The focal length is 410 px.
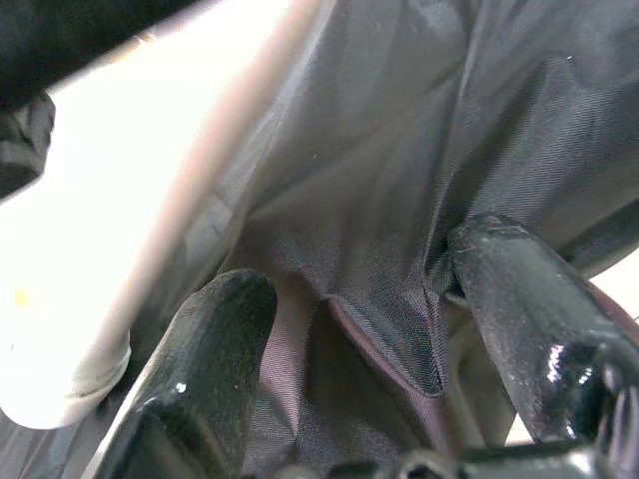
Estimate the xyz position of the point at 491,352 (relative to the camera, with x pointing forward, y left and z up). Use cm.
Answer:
(7.8, -3.3, -2.3)

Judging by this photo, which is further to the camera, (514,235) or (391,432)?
(391,432)

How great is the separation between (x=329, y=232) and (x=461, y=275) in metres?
0.043

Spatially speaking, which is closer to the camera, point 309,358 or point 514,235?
point 514,235

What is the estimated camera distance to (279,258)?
12.5cm

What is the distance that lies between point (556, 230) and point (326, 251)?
0.061 m

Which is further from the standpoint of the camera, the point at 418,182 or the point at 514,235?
the point at 418,182

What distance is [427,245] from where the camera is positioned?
10.7 centimetres

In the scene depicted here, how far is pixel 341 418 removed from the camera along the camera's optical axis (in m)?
0.120

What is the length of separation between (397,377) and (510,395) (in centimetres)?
4.7

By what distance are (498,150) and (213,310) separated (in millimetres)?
79

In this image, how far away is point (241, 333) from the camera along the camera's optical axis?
7.7 cm

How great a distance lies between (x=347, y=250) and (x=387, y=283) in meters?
0.015

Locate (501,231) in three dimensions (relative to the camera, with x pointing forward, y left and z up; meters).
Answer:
(0.084, -0.038, 0.001)

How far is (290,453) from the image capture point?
0.380 ft

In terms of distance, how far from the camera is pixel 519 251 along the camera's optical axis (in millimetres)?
76

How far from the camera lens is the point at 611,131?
0.093 meters

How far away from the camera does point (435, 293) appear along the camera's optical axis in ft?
0.347

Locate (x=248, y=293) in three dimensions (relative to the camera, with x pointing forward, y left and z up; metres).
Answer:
(0.086, 0.015, -0.012)

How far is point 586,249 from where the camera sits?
10.3 cm
